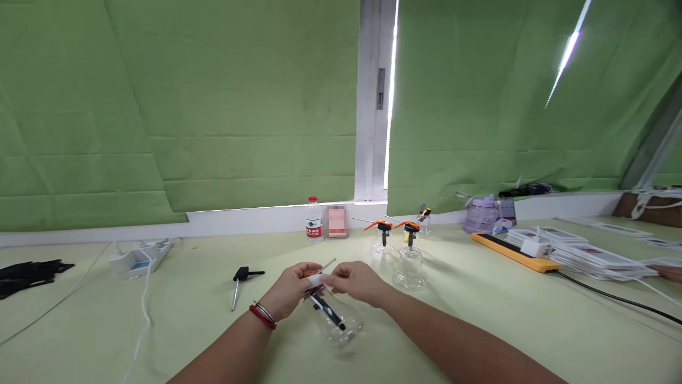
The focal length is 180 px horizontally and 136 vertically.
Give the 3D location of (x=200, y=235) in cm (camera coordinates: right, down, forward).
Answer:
(-57.3, 23.7, 67.9)

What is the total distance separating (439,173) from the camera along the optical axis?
2.504 ft

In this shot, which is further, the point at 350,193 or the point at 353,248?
the point at 350,193

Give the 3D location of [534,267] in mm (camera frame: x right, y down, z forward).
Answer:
(525, 274, 505)

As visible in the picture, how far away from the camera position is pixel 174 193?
60.2 centimetres

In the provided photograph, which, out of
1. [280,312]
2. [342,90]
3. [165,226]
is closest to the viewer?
[280,312]

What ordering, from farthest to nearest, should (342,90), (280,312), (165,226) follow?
(165,226) → (342,90) → (280,312)

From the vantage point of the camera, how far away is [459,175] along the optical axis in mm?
795

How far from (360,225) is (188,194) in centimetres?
66.5

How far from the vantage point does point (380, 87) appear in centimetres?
69.6

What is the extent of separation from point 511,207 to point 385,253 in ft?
2.36

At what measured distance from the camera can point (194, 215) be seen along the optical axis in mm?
674

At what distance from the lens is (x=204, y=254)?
56.1 centimetres

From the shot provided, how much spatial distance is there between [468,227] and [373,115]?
28.29 inches

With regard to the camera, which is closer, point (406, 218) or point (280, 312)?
point (280, 312)

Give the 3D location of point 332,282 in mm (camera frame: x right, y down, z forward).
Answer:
(-15, 208, 298)

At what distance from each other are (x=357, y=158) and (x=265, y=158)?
387 mm

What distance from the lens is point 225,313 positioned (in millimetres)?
339

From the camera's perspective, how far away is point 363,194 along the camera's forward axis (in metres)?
0.83

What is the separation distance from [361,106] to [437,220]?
2.413ft

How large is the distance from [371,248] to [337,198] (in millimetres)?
281

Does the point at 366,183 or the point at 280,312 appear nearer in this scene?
the point at 280,312

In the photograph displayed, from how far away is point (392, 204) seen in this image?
77.1 cm
